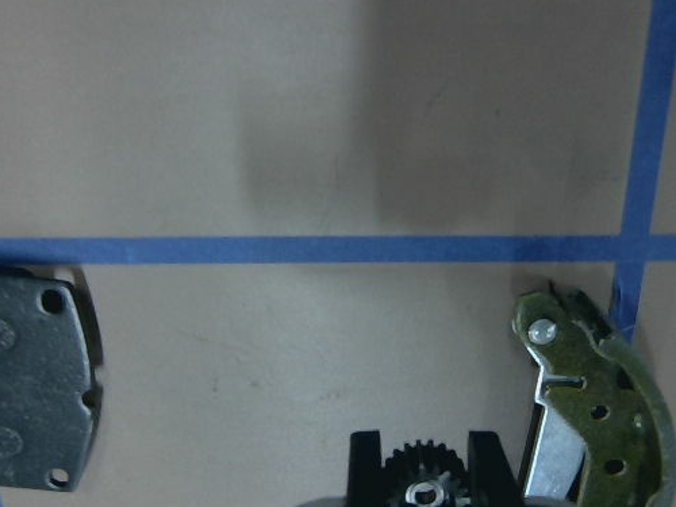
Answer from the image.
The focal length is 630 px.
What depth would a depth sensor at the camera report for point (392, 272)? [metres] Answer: 0.216 m
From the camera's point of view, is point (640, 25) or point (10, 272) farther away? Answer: Point (10, 272)
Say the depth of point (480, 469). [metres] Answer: 0.137 m
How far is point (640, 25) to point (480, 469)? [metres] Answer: 0.138 m
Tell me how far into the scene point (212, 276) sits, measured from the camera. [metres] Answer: 0.219 m
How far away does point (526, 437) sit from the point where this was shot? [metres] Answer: 0.241 m
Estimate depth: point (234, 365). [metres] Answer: 0.233 m
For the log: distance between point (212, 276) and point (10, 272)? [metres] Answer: 0.066 m
